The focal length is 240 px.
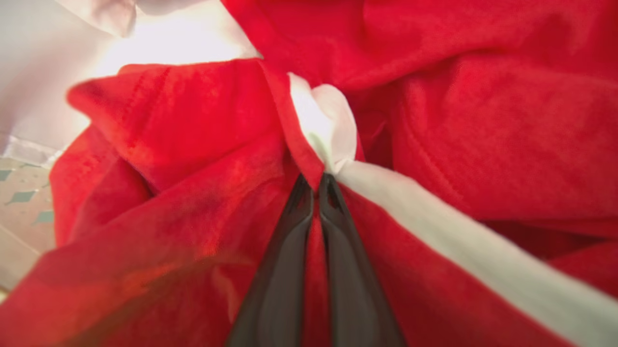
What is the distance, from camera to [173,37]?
0.12 metres

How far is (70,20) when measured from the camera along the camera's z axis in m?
0.09

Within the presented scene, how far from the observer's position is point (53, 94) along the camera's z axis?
3.86 inches

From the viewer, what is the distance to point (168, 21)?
11.5 cm

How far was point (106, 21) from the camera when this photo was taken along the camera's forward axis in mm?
103

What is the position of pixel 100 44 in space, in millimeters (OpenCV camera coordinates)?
(-98, -57, 105)

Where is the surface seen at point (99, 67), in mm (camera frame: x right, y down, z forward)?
(-100, -47, 107)

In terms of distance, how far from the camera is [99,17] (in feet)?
0.33

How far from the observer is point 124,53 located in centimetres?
11.2

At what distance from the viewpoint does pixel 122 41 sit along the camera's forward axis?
110mm

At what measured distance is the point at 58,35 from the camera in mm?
93
